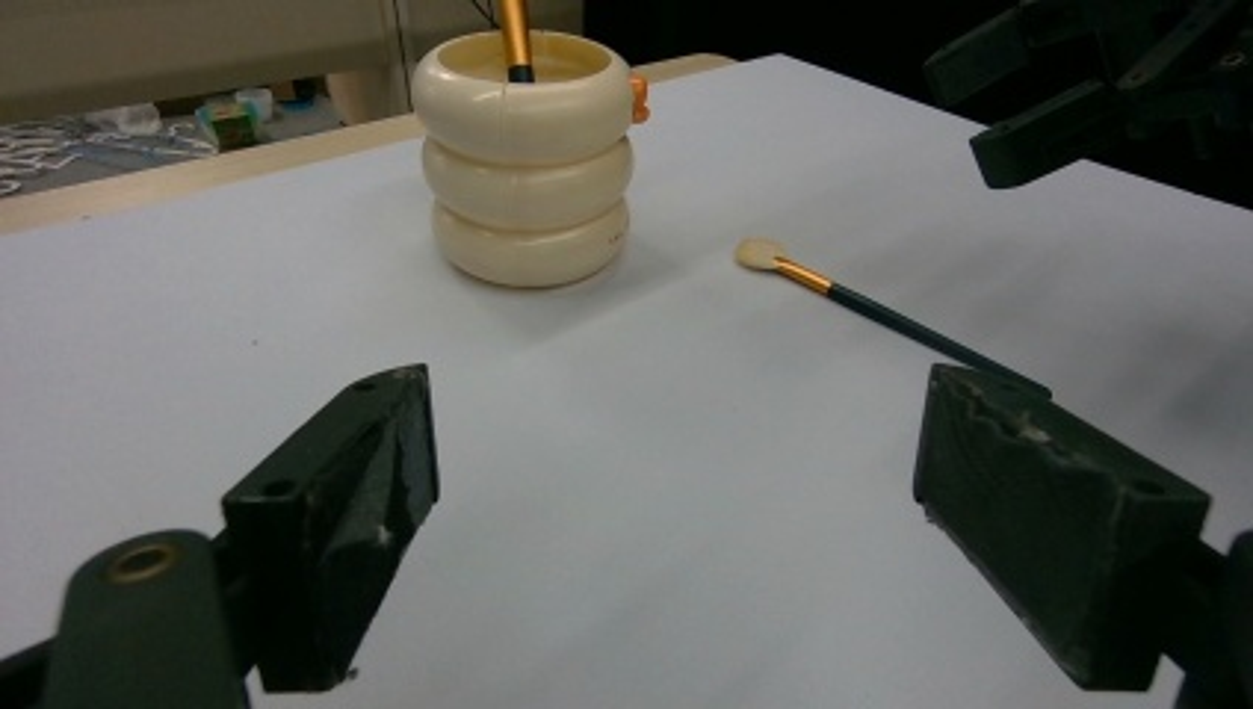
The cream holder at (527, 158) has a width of 9.5 centimeters.
